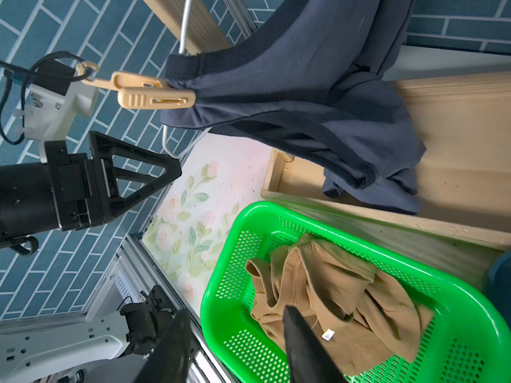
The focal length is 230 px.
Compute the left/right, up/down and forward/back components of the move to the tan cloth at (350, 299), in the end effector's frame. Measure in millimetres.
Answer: You'd move 169 mm right, 199 mm down and 169 mm forward.
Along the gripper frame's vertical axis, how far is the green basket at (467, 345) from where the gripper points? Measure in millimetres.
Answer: Go 211 mm down.
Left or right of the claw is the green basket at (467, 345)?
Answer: It's right for the green basket at (467, 345).
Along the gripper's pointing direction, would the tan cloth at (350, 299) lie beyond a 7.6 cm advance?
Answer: Yes.
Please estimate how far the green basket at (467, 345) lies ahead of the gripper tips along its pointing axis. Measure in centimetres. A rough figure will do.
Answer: The green basket at (467, 345) is 12 cm ahead.
